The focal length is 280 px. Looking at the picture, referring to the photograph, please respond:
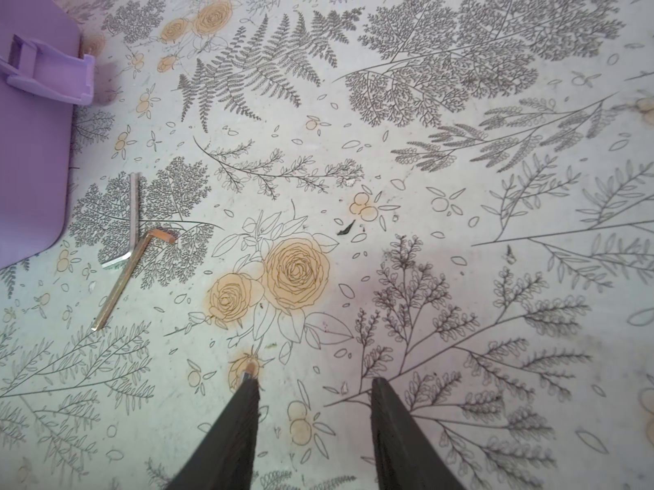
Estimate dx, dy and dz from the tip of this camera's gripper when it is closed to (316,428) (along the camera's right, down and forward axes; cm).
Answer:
(0.0, 3.2, 3.5)

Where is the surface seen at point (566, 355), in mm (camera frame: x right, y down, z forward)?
(99, 43, 120)

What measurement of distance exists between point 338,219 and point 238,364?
9.2cm

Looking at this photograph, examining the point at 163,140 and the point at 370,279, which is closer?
the point at 370,279

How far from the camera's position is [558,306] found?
12.5 cm

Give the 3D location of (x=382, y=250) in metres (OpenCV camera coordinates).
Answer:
(0.029, 0.003, 0.148)

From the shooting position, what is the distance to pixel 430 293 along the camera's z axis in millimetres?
137

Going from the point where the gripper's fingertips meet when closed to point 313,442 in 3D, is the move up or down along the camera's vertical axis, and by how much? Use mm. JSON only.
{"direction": "down", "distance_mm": 37}

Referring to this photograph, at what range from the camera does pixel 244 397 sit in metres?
0.082

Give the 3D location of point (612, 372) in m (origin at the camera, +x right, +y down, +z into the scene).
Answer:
(0.112, 0.047, 0.115)

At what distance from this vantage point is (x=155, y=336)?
0.161m

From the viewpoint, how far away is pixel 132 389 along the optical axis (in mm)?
154

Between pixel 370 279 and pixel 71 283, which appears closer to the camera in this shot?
pixel 370 279

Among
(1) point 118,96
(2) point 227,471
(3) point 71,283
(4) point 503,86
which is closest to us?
(2) point 227,471

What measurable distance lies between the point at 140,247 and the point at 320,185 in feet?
0.409

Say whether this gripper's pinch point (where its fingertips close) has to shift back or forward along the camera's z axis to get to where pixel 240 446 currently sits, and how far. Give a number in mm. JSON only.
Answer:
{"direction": "back", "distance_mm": 21}

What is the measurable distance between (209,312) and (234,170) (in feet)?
0.291

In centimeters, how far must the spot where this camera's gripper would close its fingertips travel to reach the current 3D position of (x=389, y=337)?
5.4

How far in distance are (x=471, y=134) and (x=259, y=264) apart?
138 millimetres

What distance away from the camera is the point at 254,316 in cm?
15.2

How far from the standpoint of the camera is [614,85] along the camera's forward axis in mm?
148

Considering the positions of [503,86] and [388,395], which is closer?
[388,395]

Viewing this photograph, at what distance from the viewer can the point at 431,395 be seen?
12.5cm

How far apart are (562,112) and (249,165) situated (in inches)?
7.10

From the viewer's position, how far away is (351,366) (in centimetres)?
13.5

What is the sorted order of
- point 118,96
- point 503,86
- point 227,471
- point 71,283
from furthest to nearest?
1. point 118,96
2. point 71,283
3. point 503,86
4. point 227,471

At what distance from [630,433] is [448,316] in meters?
0.070
